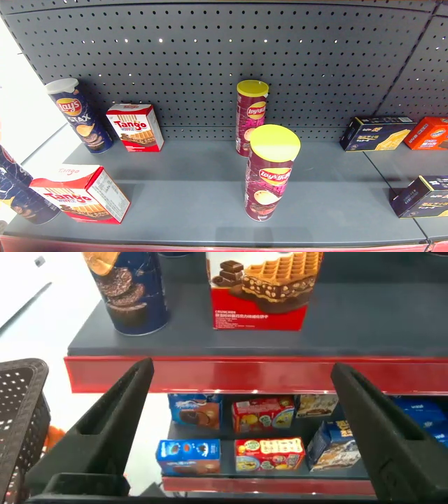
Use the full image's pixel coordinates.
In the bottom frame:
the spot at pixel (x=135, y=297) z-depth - 22.7 cm.
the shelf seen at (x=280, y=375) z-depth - 24.1 cm.
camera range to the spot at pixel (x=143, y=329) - 25.5 cm.
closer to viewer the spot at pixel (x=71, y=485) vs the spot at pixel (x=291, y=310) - The spot at pixel (x=71, y=485).
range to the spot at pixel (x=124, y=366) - 24.5 cm.
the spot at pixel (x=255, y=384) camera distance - 24.7 cm.
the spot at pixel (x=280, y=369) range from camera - 23.9 cm.
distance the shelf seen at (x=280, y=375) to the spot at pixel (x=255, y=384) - 2.7 cm.
